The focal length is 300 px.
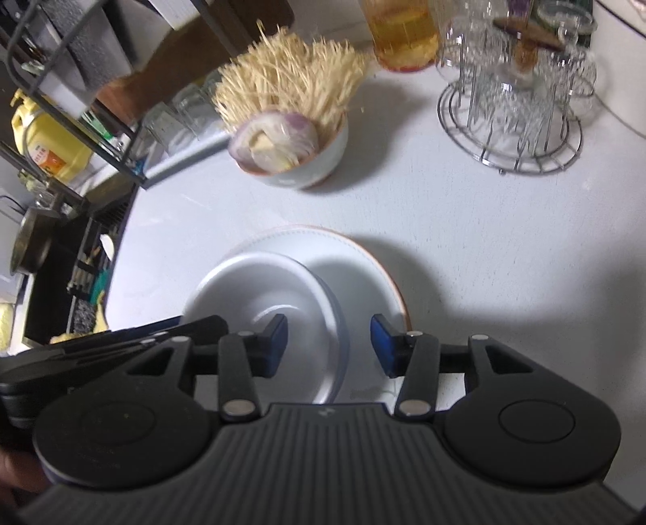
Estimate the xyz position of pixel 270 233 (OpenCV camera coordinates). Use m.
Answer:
(-0.046, -0.012, 0.239)

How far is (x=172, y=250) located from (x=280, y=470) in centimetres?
37.9

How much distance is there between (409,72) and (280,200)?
24.6 cm

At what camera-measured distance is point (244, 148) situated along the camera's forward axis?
241 mm

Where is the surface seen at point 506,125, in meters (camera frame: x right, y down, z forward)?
(0.140, -0.096, 0.190)

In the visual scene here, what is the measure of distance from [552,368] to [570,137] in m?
0.235

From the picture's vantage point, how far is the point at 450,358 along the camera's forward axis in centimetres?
8.4

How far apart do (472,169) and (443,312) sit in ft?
0.459

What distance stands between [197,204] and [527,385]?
40.5 cm

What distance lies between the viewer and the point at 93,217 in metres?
0.575

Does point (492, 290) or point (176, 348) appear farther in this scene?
point (492, 290)

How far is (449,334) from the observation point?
20.7 centimetres

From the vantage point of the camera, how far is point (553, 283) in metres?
0.188

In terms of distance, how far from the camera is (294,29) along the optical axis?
333mm

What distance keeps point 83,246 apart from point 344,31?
720 mm

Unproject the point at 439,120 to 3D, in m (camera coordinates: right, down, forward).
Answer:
(0.121, -0.138, 0.287)

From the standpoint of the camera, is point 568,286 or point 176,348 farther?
point 568,286

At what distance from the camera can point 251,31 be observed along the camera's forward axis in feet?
1.019

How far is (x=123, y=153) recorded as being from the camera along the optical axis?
41.1 cm

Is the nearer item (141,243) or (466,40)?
(466,40)

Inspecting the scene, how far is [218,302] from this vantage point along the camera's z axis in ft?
0.584

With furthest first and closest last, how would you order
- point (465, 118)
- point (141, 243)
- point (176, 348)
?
1. point (141, 243)
2. point (465, 118)
3. point (176, 348)

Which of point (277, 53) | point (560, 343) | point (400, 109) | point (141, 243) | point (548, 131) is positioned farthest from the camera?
point (141, 243)
